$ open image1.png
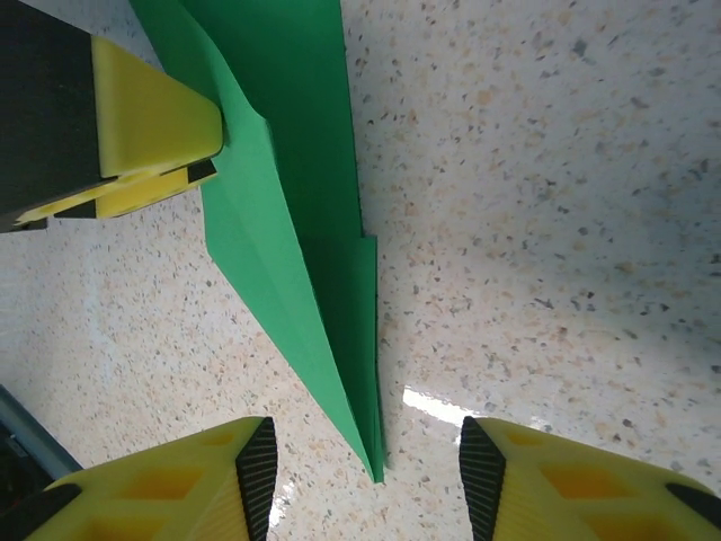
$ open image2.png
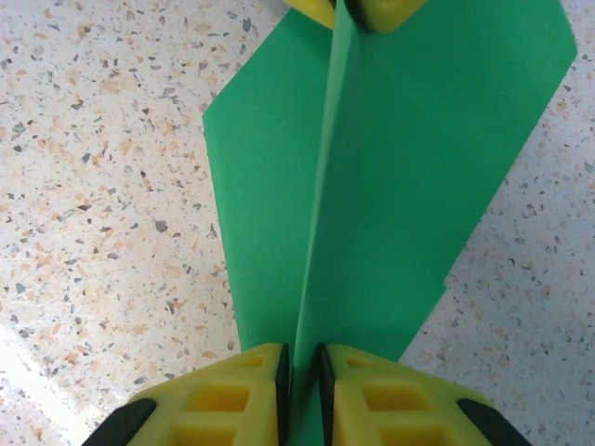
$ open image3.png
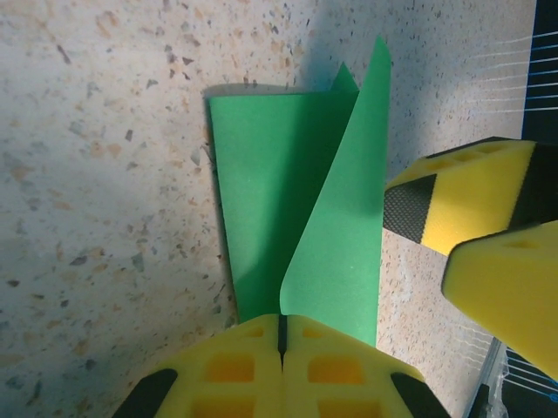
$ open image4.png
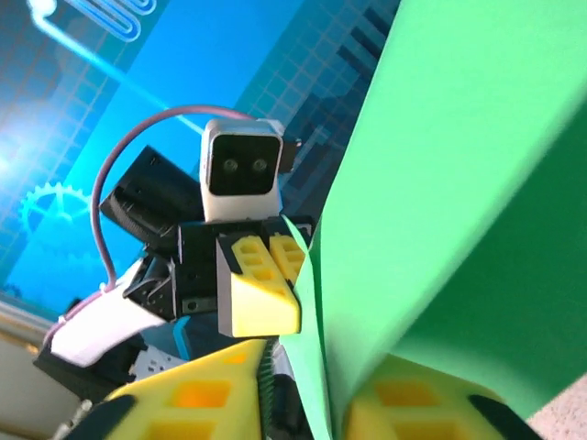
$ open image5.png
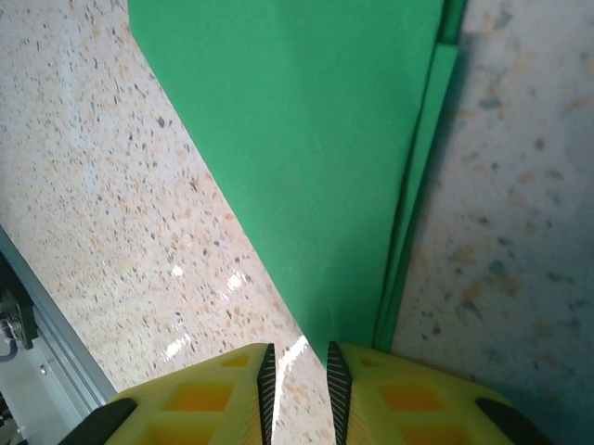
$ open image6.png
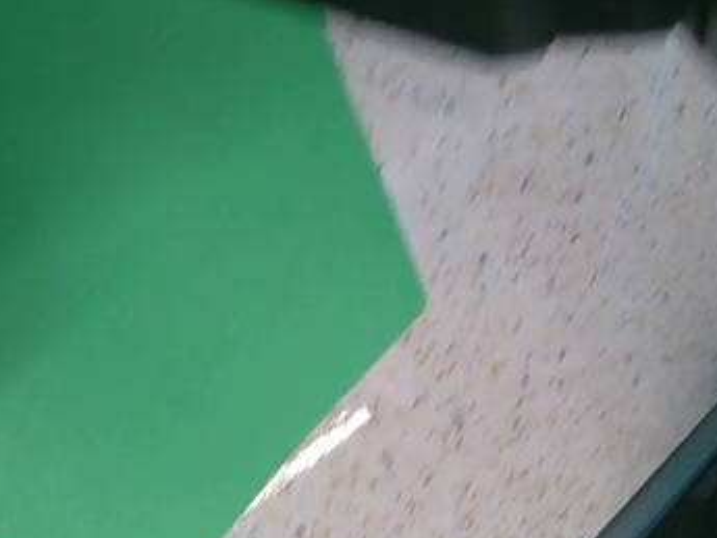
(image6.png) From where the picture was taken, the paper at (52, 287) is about 5 inches away.
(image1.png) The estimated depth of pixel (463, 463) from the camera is 4 inches.
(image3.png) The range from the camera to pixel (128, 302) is 3 inches.
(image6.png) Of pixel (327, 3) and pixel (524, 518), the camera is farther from pixel (524, 518).
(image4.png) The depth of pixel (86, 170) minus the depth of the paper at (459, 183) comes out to 26 inches.
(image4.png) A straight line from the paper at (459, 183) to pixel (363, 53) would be 30 inches long.
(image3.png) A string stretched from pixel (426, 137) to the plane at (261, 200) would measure 6 inches.
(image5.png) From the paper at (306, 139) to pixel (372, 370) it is 2 inches.
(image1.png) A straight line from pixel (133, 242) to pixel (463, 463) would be 9 inches long.
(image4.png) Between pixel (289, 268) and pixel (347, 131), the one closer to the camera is pixel (289, 268).
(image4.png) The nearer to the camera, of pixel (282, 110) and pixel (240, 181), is pixel (240, 181).
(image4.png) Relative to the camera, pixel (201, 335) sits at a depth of 34 inches.
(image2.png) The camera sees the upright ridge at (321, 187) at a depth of 4 inches.
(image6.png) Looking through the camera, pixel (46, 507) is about 5 inches away.
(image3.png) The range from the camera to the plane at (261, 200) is 4 inches.
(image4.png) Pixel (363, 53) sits 29 inches from the camera.
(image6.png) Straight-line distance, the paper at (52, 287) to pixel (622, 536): 11 inches.
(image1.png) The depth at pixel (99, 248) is 11 inches.
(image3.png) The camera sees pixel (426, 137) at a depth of 8 inches.
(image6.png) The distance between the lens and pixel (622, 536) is 12 inches.
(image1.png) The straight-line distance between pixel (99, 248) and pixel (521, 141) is 11 inches.
